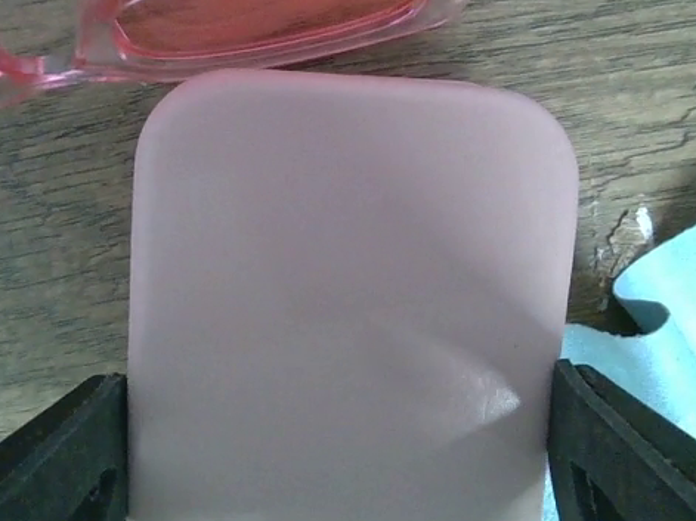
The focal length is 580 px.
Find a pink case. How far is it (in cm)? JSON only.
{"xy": [352, 244], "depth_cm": 8.6}
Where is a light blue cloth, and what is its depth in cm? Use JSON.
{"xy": [690, 292], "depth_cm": 11.7}
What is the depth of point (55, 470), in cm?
7.1
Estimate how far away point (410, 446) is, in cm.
9.0
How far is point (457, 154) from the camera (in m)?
0.086
